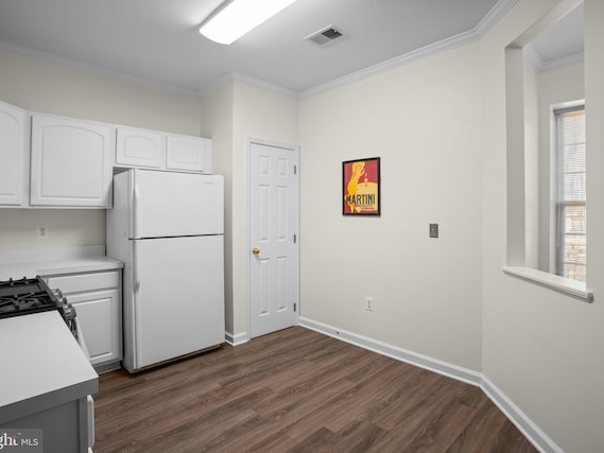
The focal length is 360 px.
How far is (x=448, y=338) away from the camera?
2.78 metres

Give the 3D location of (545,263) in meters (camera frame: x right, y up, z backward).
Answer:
(2.17, -0.33, -3.13)

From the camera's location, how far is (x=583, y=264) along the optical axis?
3.03 meters

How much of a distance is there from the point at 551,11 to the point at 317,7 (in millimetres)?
1330

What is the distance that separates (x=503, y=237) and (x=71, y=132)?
11.0ft

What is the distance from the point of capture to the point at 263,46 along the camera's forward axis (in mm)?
2860

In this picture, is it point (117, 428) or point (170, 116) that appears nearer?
point (117, 428)

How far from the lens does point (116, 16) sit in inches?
96.0

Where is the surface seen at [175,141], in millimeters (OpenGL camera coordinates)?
(-1241, 835, -3525)

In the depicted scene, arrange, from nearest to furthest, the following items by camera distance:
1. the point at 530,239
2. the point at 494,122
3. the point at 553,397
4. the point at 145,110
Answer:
the point at 553,397
the point at 494,122
the point at 530,239
the point at 145,110

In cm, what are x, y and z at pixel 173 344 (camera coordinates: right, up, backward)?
(-110, -101, -306)

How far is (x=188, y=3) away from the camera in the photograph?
2.28m

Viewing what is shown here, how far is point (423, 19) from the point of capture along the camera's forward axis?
2.43 m

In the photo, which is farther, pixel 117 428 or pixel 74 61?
pixel 74 61

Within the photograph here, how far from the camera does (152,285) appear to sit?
116 inches

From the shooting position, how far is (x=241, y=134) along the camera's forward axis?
350 centimetres

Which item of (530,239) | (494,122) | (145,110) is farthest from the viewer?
(145,110)

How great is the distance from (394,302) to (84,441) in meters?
2.62

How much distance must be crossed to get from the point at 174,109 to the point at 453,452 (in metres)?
3.80

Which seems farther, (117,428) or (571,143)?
(571,143)

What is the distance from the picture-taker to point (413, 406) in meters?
2.35

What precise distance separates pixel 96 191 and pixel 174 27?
149cm

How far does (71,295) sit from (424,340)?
280 cm
